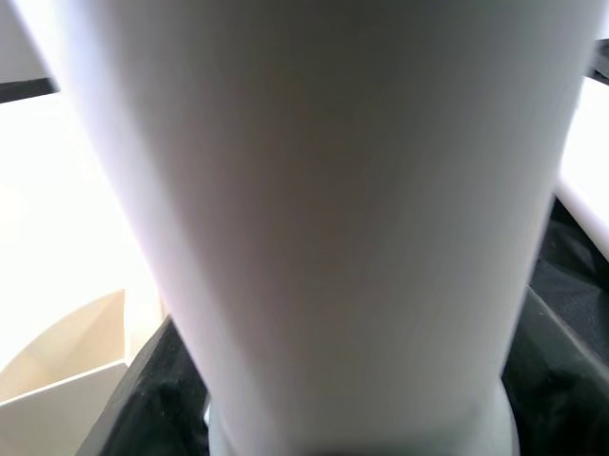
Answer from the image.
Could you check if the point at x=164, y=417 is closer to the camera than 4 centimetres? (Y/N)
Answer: N
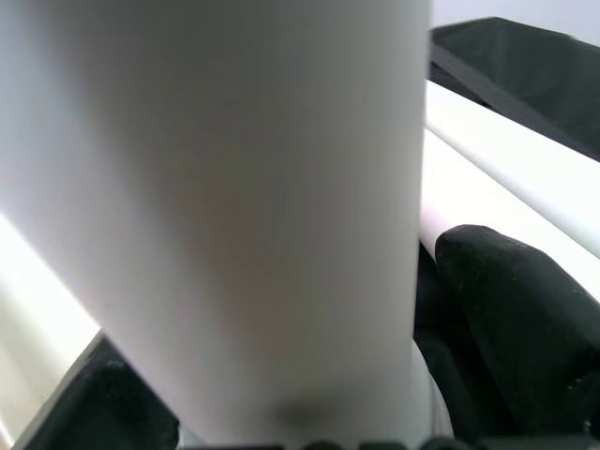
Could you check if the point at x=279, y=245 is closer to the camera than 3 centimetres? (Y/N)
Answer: N
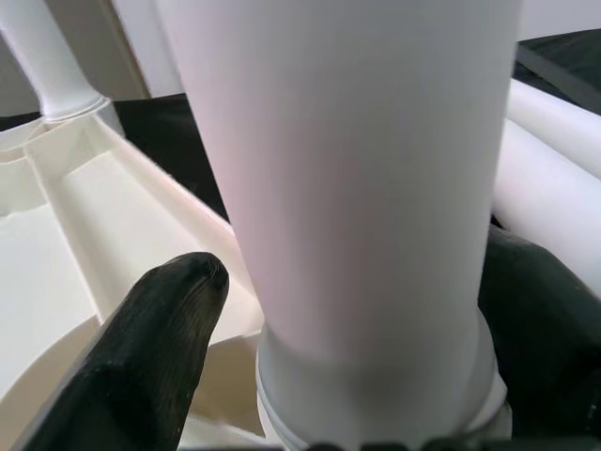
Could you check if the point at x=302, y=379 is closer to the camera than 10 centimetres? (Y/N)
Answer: Y
